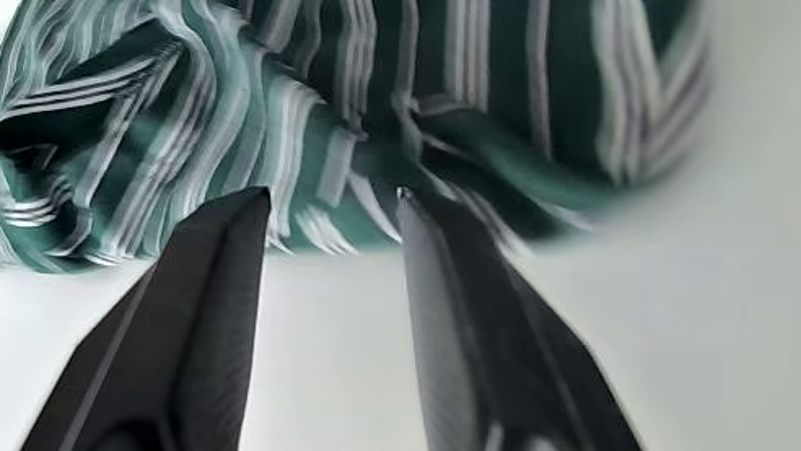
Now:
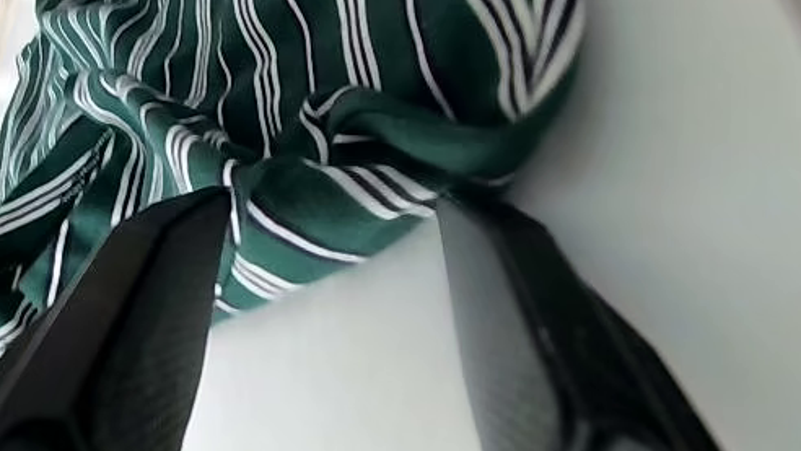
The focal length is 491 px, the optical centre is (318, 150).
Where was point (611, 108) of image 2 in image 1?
[694, 210]
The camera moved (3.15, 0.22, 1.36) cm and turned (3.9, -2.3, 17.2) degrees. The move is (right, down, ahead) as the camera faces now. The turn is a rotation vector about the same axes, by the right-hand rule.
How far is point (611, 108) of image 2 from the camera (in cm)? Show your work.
Match in image 1: (694, 210)
Lens distortion: small
With the camera's turn undone = (694, 210) rotated by (-3.9, 2.3, -17.2) degrees = (733, 125)
Disparity in x = 733 - 611 = 122 px
Pixels from centre = 733 - 318 = 415 px
Depth = (focal length × move right - pixels from centre × move ahead) / disparity = (491 × 3.15 - 415 × 1.36) / 122 = (1546.65 - 564.4) / 122 = 982.25 / 122 = 8.1 cm
